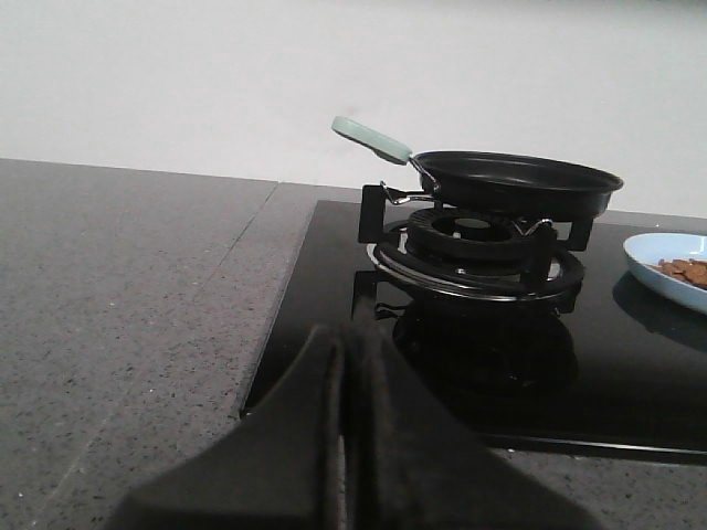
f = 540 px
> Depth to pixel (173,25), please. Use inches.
26.8
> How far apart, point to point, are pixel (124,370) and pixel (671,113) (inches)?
27.8
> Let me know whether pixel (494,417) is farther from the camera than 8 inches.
Yes.
